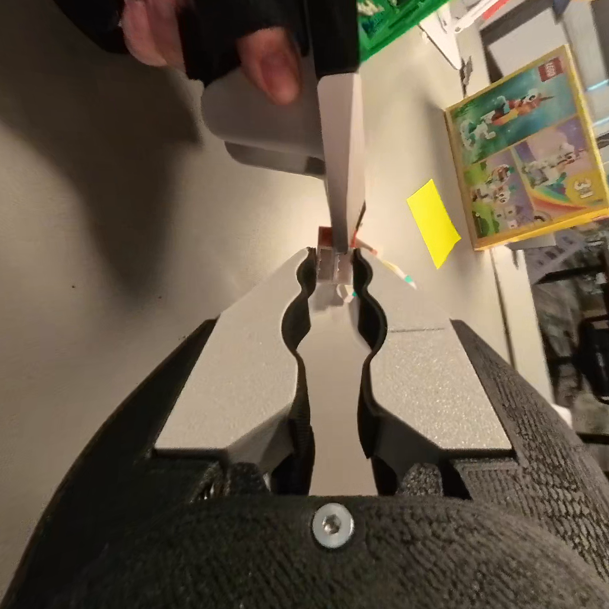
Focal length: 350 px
1. Report the depth value at the spot at 58,486. A rough figure will do.
About 12 cm.
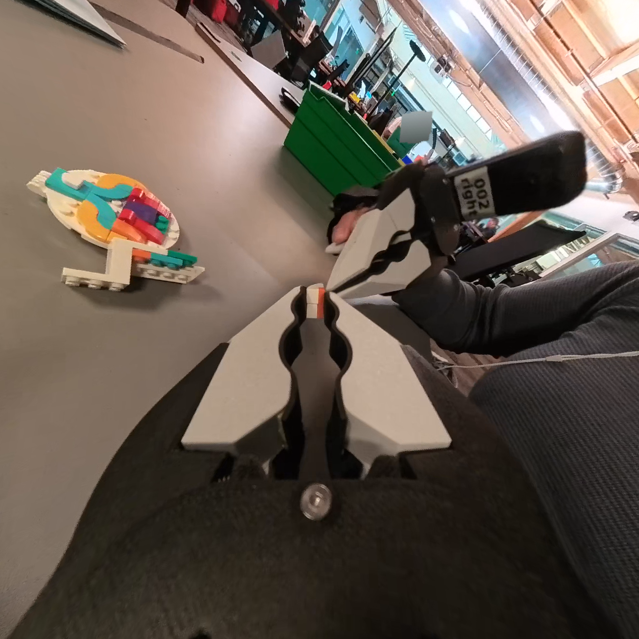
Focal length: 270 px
2. Report the depth value at the spot at 23,457. A rough figure will do.
About 9 cm.
